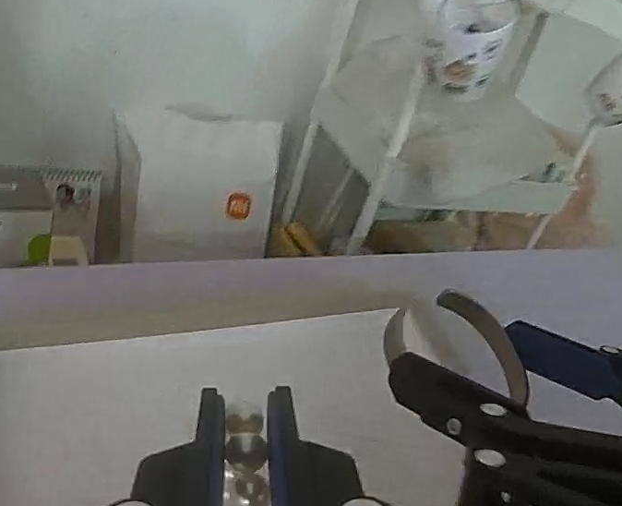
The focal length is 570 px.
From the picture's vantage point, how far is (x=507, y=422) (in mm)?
143

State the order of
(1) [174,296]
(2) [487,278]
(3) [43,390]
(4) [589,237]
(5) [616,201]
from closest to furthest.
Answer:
(3) [43,390] < (1) [174,296] < (2) [487,278] < (4) [589,237] < (5) [616,201]

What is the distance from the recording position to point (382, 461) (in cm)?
29.5

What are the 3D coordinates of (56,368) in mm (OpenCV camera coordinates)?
(-129, 59, 264)

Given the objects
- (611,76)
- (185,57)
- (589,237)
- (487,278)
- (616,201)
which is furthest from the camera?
(616,201)

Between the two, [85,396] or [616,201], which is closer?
[85,396]

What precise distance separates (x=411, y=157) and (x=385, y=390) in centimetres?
37.9

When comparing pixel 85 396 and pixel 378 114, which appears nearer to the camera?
pixel 85 396

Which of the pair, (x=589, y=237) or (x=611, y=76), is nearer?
(x=611, y=76)

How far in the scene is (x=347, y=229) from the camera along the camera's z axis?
34.83 inches

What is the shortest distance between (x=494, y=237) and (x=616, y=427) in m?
0.767

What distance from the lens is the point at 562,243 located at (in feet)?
3.635

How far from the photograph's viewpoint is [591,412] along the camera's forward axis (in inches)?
14.99

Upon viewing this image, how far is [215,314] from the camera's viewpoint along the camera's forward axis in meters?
0.315

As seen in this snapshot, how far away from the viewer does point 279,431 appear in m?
0.106

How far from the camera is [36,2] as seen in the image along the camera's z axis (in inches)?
24.17

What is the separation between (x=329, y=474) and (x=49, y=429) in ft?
0.663

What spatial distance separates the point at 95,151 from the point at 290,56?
0.328 metres

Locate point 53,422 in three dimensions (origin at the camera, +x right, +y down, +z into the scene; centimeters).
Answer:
(-12.3, 8.2, 24.4)

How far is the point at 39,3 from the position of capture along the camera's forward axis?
617 millimetres

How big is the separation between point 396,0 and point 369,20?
4.9 cm

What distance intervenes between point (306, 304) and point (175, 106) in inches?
22.18

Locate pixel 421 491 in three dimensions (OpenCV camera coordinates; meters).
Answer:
(0.063, 0.129, 0.287)
